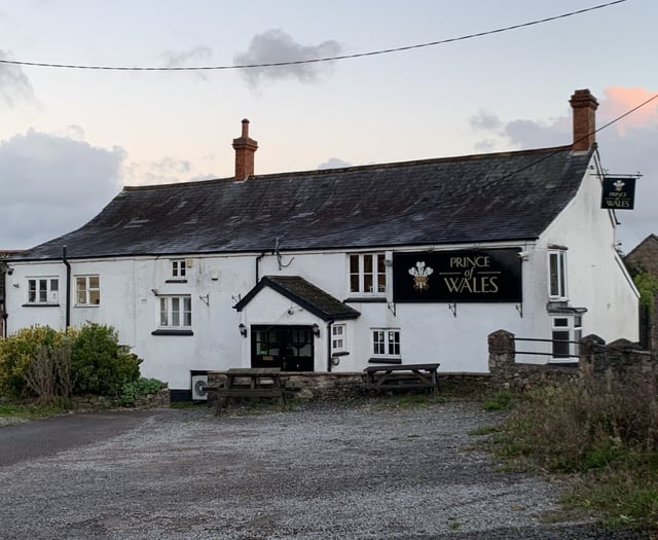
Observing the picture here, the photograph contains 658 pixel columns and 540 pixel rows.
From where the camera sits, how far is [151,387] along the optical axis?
82.1 ft

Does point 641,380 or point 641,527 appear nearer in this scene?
point 641,527

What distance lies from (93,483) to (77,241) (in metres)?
23.6

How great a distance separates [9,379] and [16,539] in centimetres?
1515

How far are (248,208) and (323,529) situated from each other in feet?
81.8

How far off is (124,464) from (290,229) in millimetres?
16470

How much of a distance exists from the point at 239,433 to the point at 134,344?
557 inches

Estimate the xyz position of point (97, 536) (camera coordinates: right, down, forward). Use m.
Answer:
(-2.52, 2.90, 9.19)

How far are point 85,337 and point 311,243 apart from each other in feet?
25.3

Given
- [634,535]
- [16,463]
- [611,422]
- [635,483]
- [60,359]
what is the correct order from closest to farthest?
[634,535] < [635,483] < [611,422] < [16,463] < [60,359]

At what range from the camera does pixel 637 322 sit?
3181 centimetres

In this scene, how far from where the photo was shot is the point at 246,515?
9.75 m

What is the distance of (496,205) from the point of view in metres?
26.6

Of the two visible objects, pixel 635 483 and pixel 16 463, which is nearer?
pixel 635 483

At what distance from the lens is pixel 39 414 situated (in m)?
21.7

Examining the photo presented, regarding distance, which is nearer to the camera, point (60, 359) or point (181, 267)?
point (60, 359)

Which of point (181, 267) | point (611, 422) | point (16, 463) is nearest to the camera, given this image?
point (611, 422)

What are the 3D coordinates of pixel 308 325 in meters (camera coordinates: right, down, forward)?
(-0.60, 1.67, 25.42)

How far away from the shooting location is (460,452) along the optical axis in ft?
43.1

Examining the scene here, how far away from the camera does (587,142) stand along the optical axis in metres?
27.4

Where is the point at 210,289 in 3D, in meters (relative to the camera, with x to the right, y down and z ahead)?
(-4.06, 0.67, 28.91)

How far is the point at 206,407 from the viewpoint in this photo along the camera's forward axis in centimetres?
2373

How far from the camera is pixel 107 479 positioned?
12547mm
